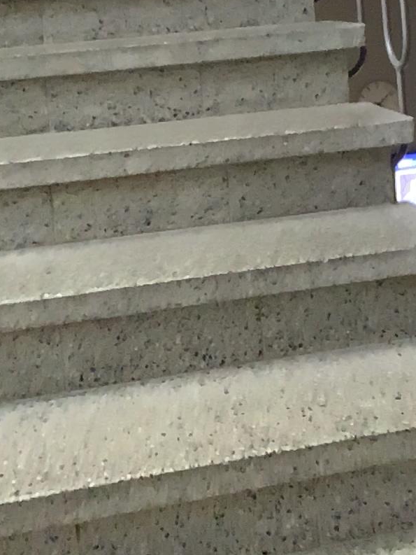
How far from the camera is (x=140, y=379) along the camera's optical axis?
172 cm

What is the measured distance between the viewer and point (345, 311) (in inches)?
69.6

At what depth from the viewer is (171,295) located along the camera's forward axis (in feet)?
5.56

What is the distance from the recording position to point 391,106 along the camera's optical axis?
6.87 ft

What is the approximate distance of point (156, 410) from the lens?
1.61 metres

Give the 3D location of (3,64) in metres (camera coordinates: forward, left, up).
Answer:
(2.25, 0.41, 0.43)

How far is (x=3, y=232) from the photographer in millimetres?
1952

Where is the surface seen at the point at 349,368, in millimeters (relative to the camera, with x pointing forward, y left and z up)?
(1673, -211, -135)

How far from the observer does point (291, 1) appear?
2.45 metres

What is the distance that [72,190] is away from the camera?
199 cm

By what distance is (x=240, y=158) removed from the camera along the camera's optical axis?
1.97m
